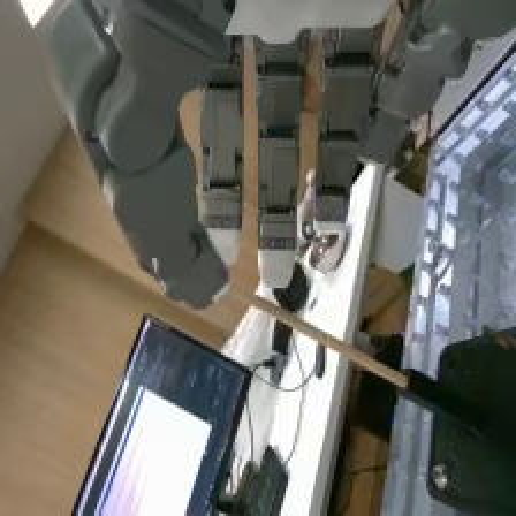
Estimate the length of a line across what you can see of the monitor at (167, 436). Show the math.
Physical span ≈ 33.0 cm
Edges: (108, 414), (229, 459)
Span in the image = √((229 - 108)² + (459 - 414)²) = 129 px
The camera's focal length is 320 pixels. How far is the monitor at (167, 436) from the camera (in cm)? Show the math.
Depth = focal length · physical span / span in the image = 320 · 33.0 / 129 = 81.9 cm
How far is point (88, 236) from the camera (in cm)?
241.8
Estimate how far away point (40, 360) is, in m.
2.272
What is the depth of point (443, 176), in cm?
29.3
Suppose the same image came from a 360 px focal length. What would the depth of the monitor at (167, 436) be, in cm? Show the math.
Depth = focal length · physical span / span in the image = 360 · 33.0 / 129 = 92.1 cm
